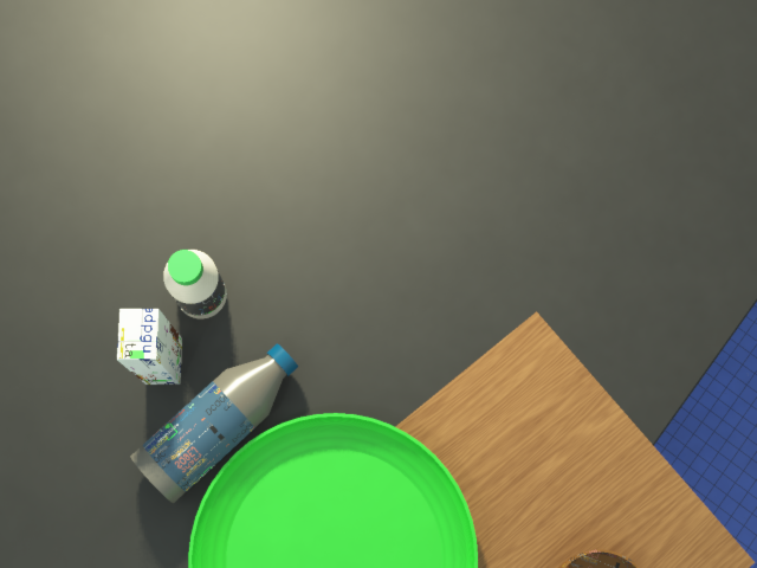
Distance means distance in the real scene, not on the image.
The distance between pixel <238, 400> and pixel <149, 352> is 10.1 centimeters.
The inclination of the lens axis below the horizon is 75°.
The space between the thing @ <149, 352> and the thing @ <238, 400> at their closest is 2.7 centimeters.
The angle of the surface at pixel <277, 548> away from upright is 90°.
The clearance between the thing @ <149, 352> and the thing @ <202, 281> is 2.3 centimeters.
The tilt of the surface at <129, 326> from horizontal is 0°.
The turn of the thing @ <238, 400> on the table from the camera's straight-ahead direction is 46°.
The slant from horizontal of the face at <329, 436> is 35°.
